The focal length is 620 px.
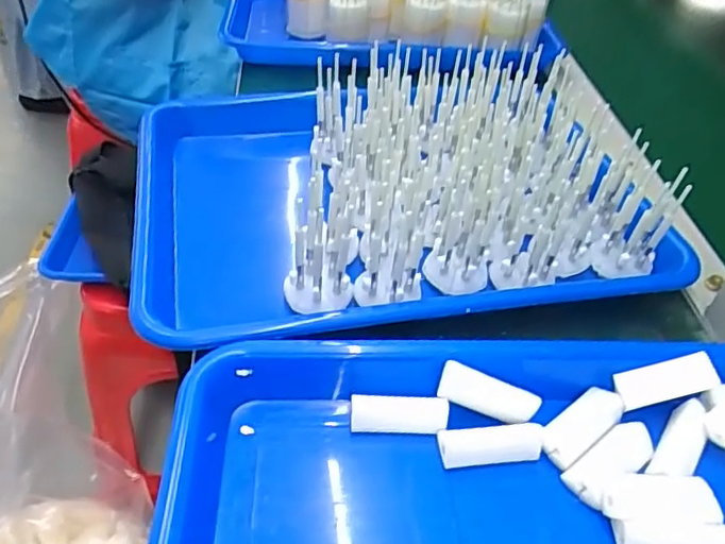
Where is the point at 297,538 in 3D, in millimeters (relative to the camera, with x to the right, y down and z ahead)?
(-27, 111, 260)

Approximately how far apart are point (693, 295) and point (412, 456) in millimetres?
215

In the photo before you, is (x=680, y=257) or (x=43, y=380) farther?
(x=43, y=380)

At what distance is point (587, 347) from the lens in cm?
31.5

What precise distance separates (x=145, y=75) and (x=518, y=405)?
0.837 meters

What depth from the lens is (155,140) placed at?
1.552 ft

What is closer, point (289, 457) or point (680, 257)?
point (289, 457)

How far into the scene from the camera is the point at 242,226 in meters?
0.426

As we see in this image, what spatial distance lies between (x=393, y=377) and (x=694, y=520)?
0.467 feet

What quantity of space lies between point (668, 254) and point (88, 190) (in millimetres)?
706

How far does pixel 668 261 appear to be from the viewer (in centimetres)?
38.2

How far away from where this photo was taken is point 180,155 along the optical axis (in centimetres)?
48.2

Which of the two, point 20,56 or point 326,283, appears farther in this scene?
point 20,56

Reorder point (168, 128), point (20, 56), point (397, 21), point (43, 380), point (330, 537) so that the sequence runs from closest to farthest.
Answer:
point (330, 537)
point (168, 128)
point (397, 21)
point (43, 380)
point (20, 56)

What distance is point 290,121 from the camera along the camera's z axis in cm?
49.7

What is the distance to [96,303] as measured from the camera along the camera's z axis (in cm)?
73.8

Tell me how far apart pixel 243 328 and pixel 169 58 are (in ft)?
2.393

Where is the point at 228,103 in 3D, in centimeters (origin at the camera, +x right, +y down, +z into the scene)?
(-10.4, -13.0, 48.4)

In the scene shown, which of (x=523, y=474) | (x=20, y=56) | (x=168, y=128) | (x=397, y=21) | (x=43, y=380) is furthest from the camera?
(x=20, y=56)

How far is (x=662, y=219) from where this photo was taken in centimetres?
37.0

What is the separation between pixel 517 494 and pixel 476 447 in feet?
0.086

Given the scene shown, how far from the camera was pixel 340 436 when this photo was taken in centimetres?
29.5

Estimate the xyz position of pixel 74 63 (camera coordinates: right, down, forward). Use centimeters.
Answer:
(-43.1, -31.3, 93.6)
